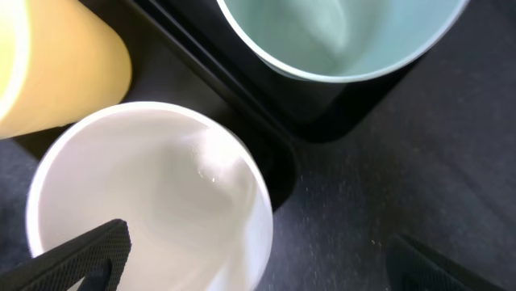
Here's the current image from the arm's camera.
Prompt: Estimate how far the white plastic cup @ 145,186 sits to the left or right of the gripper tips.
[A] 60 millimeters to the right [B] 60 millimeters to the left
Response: B

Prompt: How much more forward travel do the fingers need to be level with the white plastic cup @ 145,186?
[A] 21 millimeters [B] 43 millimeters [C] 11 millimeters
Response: B

